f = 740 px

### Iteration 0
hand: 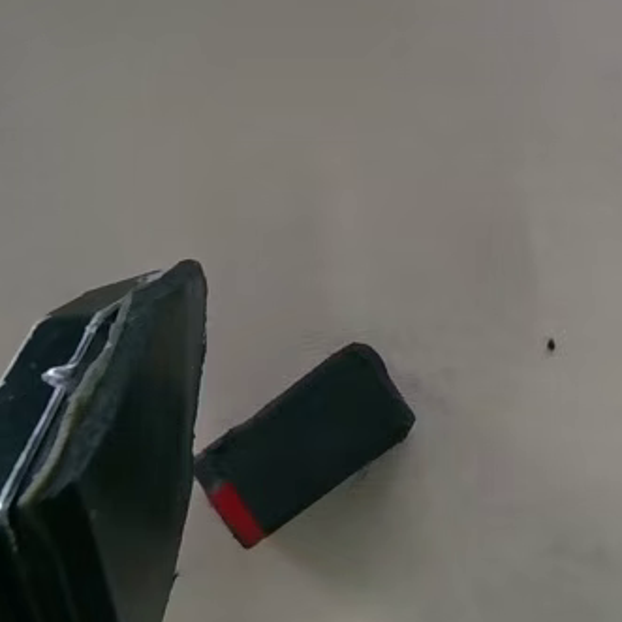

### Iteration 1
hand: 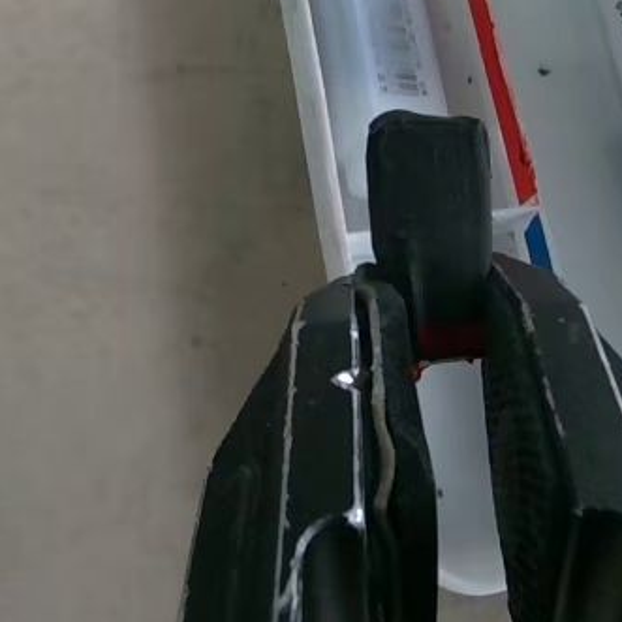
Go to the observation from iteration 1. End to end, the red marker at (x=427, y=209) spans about 31 mm.
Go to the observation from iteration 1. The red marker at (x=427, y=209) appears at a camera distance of 92 mm.
